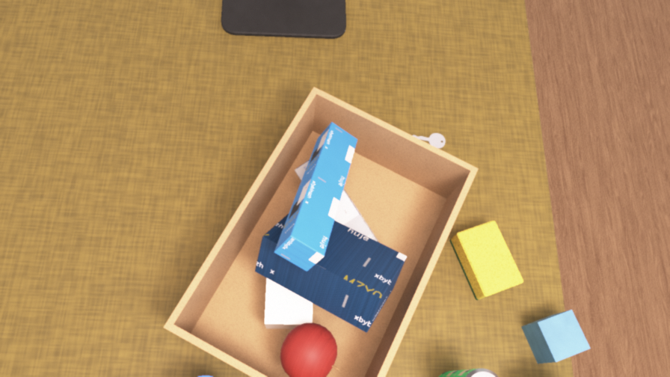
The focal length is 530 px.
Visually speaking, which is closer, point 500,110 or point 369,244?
point 369,244

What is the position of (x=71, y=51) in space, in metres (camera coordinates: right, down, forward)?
(-0.440, -0.228, 0.877)

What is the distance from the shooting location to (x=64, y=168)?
0.805 metres

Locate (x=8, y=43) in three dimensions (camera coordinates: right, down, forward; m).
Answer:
(-0.542, -0.240, 0.872)

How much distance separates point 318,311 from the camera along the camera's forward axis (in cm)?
76.0

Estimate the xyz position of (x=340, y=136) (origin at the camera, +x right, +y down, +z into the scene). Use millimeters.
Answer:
(8, -72, 726)

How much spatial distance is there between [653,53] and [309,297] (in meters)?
1.879

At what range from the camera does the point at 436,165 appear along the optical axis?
764 millimetres

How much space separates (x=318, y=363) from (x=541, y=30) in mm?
1709

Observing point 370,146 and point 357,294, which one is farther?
point 370,146

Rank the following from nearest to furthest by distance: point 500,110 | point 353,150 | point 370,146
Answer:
1. point 353,150
2. point 370,146
3. point 500,110

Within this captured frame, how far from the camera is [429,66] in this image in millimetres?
929

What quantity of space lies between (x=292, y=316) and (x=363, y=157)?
28.9cm

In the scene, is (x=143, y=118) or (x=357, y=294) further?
(x=143, y=118)

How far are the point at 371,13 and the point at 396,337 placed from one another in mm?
594

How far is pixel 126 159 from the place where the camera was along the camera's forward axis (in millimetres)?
819

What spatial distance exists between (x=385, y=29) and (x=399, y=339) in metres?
0.562

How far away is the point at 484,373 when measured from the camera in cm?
62.2

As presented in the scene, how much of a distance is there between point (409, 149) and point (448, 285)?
0.215 m

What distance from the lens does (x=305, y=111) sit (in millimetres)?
741

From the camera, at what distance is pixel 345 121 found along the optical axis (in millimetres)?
781

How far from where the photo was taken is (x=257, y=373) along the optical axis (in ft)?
2.013

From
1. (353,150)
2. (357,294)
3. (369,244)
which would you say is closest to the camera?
(357,294)
